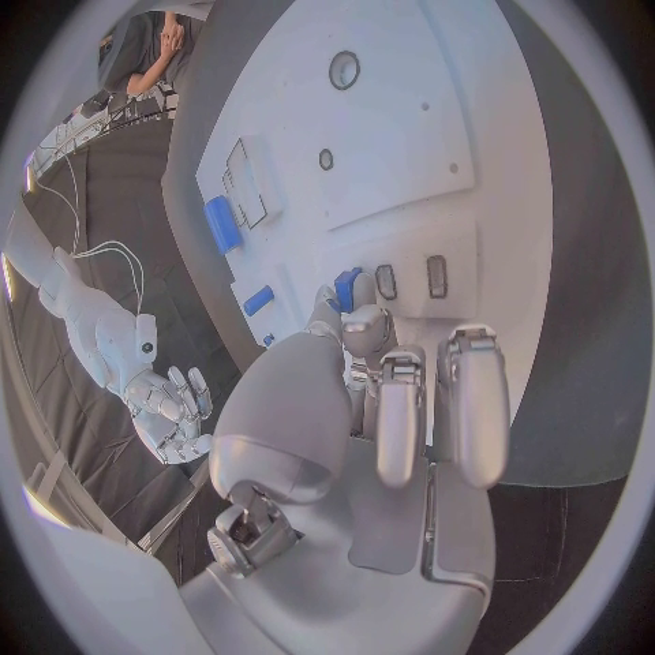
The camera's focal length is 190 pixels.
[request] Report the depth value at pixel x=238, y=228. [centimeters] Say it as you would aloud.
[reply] twenty-one centimetres
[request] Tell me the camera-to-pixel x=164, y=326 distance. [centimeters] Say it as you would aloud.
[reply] seventy-six centimetres
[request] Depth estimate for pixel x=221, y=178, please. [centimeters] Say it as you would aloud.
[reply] nineteen centimetres
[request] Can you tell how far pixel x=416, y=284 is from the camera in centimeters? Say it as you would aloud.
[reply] twelve centimetres
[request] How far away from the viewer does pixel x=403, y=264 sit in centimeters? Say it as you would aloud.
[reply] twelve centimetres
